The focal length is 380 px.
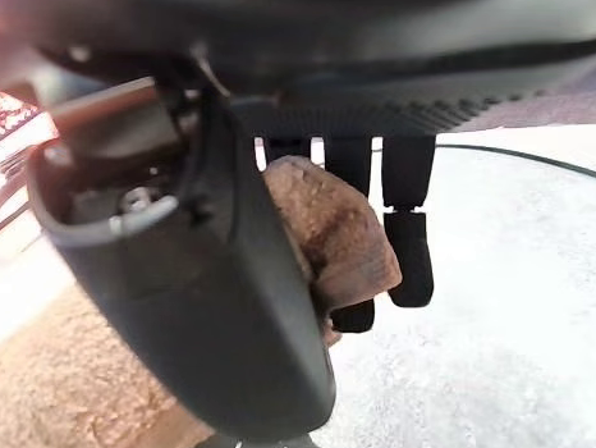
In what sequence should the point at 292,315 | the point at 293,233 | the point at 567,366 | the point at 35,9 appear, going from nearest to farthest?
1. the point at 35,9
2. the point at 292,315
3. the point at 293,233
4. the point at 567,366

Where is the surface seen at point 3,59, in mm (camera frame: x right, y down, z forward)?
(-37, -21, 51)

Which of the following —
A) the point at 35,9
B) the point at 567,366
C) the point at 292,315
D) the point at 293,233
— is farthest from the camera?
the point at 567,366

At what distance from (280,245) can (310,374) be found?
0.029 meters

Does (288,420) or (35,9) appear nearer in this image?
(35,9)

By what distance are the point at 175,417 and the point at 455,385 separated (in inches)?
18.53

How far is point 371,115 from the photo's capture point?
0.070 meters

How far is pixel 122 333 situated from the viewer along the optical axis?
67 mm

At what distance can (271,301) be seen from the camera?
0.068 metres

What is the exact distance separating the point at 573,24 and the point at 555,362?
51.8 centimetres

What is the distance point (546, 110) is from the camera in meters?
0.813

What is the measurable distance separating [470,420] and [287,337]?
47.3cm

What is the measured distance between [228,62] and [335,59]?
1.4 centimetres

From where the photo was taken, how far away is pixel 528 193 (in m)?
0.658

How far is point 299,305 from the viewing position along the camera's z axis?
0.079 metres

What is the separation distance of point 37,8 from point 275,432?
0.272ft

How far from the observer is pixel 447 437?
44.3 cm

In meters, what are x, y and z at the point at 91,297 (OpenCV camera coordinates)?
(-0.032, 0.012, 0.061)

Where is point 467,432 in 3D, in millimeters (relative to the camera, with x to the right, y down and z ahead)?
(198, 243, 433)

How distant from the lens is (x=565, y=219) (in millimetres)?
578

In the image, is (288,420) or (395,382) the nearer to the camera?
(288,420)

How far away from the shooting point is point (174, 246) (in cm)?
5.7
